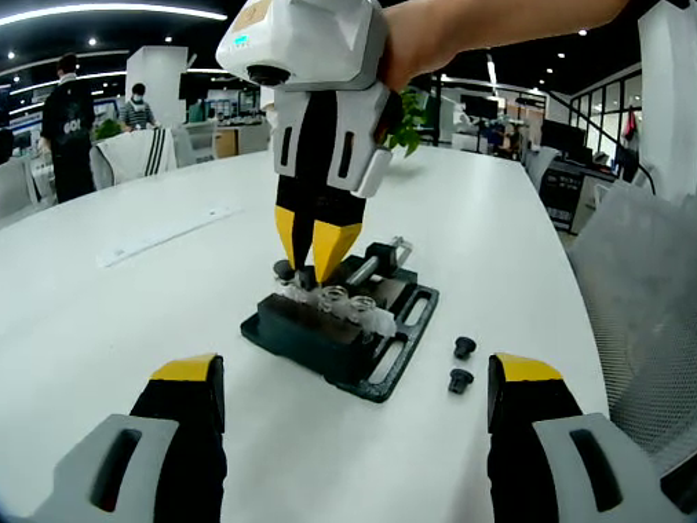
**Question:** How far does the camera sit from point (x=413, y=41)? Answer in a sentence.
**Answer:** Point (x=413, y=41) sits 13.2 cm from the camera.

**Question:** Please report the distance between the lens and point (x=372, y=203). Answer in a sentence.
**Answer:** The depth of point (x=372, y=203) is 58.6 cm.

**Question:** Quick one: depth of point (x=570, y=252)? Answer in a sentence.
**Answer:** The camera sees point (x=570, y=252) at a depth of 39.0 cm.

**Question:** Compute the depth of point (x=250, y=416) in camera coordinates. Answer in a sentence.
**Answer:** The distance between the lens and point (x=250, y=416) is 16.7 cm.

